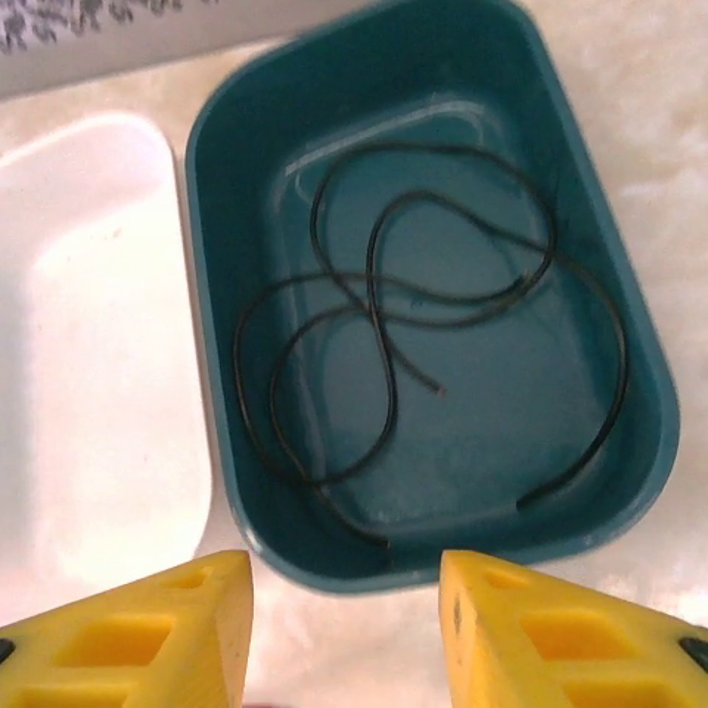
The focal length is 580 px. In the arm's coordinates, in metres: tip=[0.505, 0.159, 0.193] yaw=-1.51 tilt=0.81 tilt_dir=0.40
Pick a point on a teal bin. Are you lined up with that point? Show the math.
Teal bin: pixel (416, 73)
Where the gripper would land if it went straight down: (476, 552)
Gap right in the image ≈ -0.008 m
Gap up in the image ≈ 0.229 m
Image right, in the arm's axes = (cos(yaw), sin(yaw)) = (cos(-1.51), sin(-1.51)) = (0.061, -0.998)
Image up, in the arm's axes = (-sin(yaw), cos(yaw)) = (0.998, 0.061)
Move = gap right × image right + gap up × image up = -0.008 × (0.061, -0.998) + 0.229 × (0.998, 0.061) = (0.228, 0.022) m
Target = tip + move = (0.505, 0.159) + (0.228, 0.022) = (0.733, 0.181) m
Length of the move = √(0.228² + 0.022²) = 0.229 m
Lined up (within 0.02 m)? 0.229 ≥ 0.02, so no
